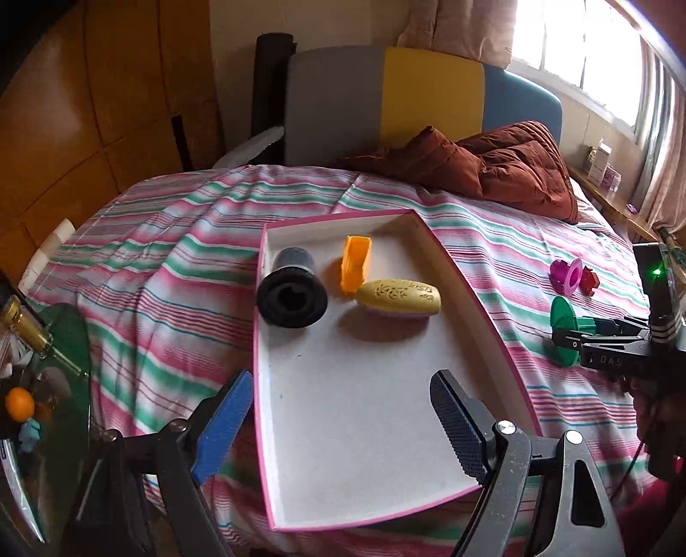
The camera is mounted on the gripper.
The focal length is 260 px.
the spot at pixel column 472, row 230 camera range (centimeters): 32.5
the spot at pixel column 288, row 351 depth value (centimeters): 21.5
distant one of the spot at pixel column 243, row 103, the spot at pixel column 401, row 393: spot at pixel column 243, row 103
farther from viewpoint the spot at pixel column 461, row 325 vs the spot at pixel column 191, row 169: spot at pixel column 191, row 169
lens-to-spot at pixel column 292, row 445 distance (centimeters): 16.4
